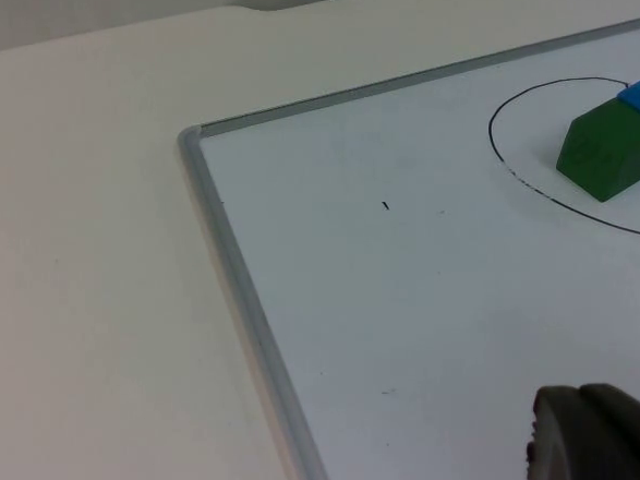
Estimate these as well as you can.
Is the point at (624, 321) in excess of 70 cm from the lens? True or false? false
Which is closer: the point at (198, 116), the point at (88, 27)? the point at (198, 116)
How far from the camera would you say the point at (229, 14) is? A rough figure will do. approx. 73 cm
Is the point at (314, 403) less than 60 cm away from where the picture was taken? True or false? true
